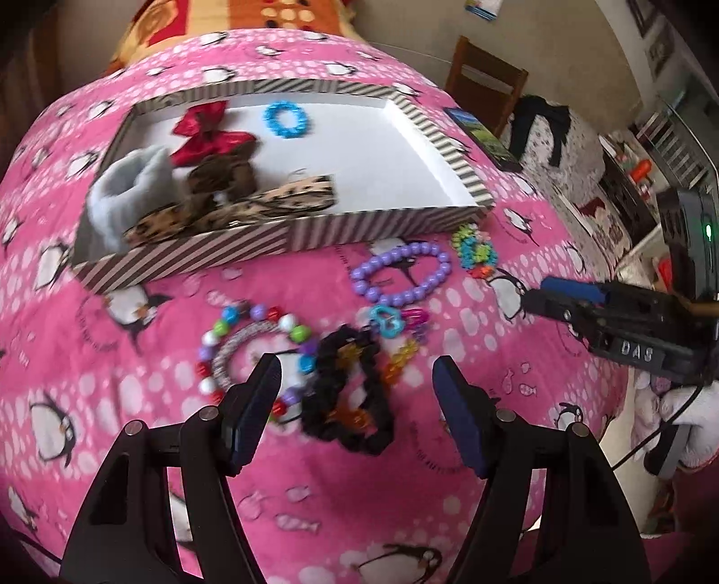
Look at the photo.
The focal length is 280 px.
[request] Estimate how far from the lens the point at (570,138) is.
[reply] I'd say 94.0 cm.
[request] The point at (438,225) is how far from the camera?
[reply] The point at (438,225) sits about 21.6 cm away.
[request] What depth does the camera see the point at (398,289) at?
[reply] 19.6 cm from the camera.
